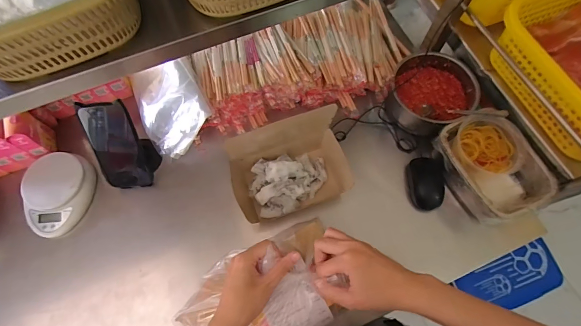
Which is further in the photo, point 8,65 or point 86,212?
point 86,212

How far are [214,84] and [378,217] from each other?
40.4 centimetres

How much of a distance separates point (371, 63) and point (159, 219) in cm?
52.2

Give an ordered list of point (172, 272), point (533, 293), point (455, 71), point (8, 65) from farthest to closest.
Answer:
point (533, 293)
point (455, 71)
point (172, 272)
point (8, 65)

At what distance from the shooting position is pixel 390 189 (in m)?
0.633

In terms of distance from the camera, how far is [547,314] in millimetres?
1252

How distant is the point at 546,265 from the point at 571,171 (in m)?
0.732

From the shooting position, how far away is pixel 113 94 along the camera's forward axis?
64.8 cm

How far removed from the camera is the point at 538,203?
20.44 inches

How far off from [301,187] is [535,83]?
16.37 inches

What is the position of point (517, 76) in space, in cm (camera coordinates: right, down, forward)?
(38.6, -14.7, 55.0)

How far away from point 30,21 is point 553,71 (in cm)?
64.9

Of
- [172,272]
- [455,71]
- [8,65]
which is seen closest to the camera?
[8,65]

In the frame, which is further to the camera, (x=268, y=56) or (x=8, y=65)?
(x=268, y=56)

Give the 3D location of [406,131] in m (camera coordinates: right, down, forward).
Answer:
(0.230, -0.063, 0.641)

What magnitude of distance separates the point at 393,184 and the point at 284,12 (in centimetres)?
38.8

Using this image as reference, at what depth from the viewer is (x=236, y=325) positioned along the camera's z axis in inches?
14.35

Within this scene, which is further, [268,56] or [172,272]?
[268,56]

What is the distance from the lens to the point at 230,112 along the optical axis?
2.079 feet

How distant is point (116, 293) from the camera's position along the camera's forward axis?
21.70 inches

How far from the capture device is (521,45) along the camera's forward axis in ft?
1.703

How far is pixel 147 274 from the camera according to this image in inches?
22.20

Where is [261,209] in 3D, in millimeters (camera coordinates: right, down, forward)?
(-52, 85, 585)
